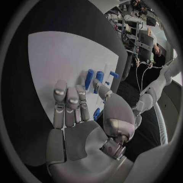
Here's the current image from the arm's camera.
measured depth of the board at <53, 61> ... 2.8 inches
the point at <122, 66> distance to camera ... 17.9 inches
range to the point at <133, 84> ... 87.2 inches
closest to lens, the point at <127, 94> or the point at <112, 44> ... the point at <112, 44>
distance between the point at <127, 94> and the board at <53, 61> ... 88.0 inches
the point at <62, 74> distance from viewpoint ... 3.7 inches
